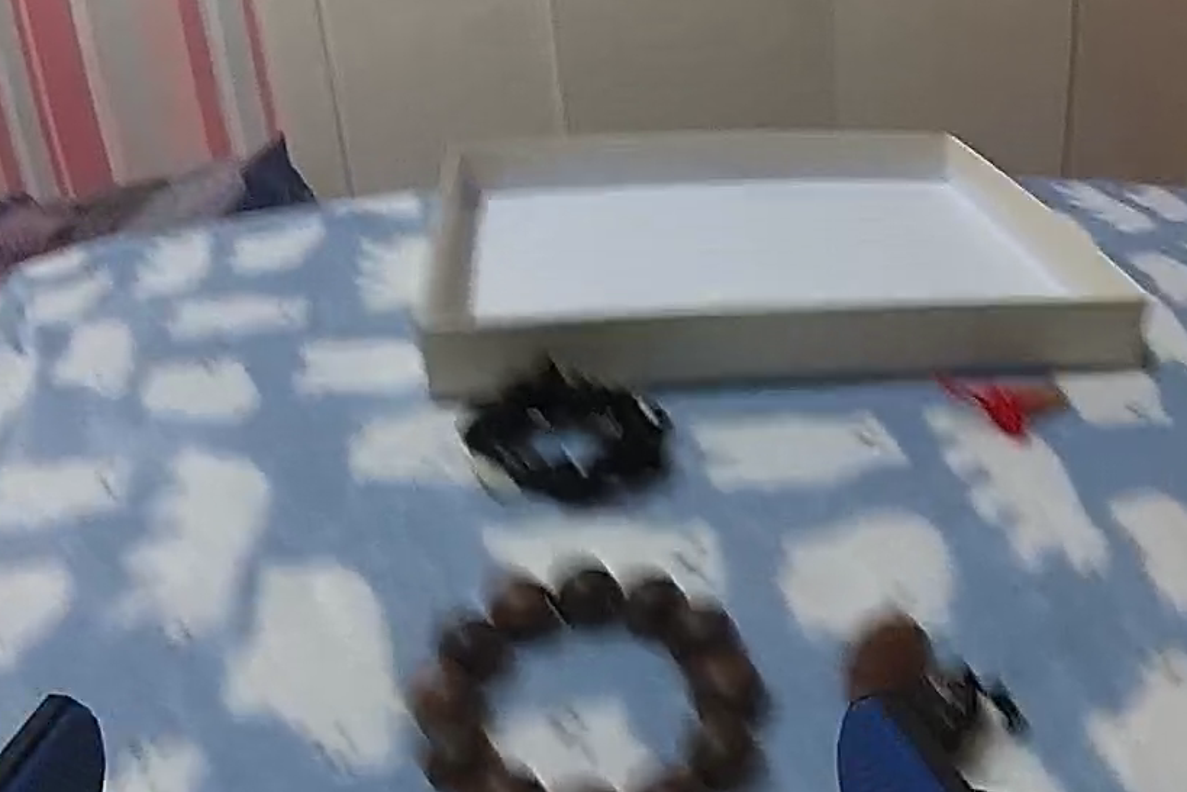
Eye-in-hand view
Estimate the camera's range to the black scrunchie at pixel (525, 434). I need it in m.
0.317 m
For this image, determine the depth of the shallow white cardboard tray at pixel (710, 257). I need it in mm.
444 mm
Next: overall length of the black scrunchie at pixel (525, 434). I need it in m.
0.070 m
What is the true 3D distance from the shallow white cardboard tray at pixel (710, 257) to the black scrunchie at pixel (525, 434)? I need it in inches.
7.5 in
